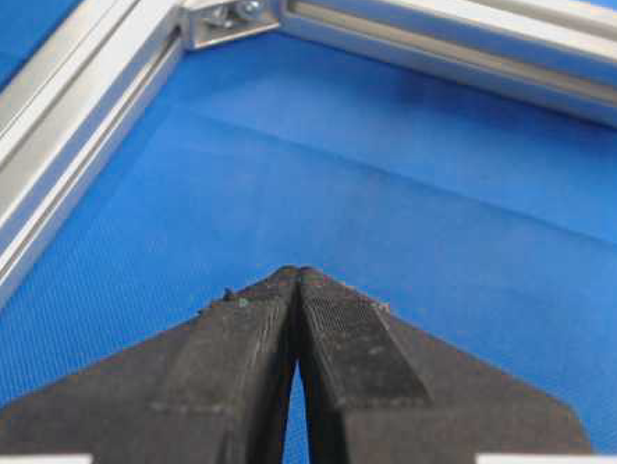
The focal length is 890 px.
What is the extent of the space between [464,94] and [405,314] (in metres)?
0.10

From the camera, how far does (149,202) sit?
28.0 centimetres

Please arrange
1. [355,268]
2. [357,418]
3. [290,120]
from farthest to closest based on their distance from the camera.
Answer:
1. [290,120]
2. [355,268]
3. [357,418]

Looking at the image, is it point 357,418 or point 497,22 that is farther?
point 497,22

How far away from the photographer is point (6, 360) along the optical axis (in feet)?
0.79

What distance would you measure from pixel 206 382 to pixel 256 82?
9.53 inches

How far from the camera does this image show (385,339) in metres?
0.10

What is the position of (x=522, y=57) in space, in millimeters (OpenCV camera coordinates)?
(73, -59, 305)

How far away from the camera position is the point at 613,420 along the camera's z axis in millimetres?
241

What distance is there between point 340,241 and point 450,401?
19.5cm

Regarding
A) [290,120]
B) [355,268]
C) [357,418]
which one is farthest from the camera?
[290,120]

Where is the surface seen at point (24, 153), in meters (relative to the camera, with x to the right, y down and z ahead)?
(-0.086, -0.024, 0.266)

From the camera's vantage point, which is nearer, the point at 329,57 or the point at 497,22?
the point at 497,22

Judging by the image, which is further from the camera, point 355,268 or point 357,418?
point 355,268

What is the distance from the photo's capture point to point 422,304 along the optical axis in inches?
10.30

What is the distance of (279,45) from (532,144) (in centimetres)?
10.0

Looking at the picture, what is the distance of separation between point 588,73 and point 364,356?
0.753ft

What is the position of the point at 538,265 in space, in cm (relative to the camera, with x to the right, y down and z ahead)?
(7.0, 1.0, 27.4)

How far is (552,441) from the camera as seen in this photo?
0.241ft

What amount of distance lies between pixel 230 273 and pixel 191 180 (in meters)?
0.04

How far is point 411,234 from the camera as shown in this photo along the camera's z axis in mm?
278

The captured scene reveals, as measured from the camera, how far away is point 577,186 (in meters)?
0.30

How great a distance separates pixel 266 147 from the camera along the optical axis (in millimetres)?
299
